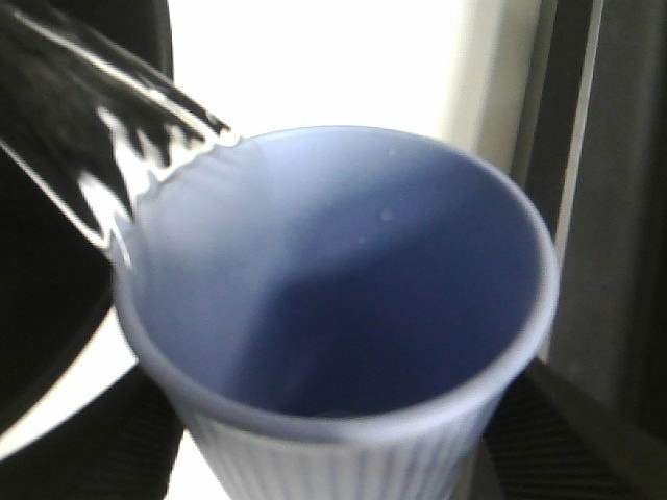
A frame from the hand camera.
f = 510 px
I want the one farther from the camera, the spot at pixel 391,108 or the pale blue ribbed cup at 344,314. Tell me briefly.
Farther: the spot at pixel 391,108
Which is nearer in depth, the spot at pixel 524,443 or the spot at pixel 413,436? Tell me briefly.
The spot at pixel 413,436 is closer to the camera.
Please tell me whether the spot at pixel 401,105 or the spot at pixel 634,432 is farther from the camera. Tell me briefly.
The spot at pixel 401,105.
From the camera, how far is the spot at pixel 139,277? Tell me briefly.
91 millimeters, roughly.
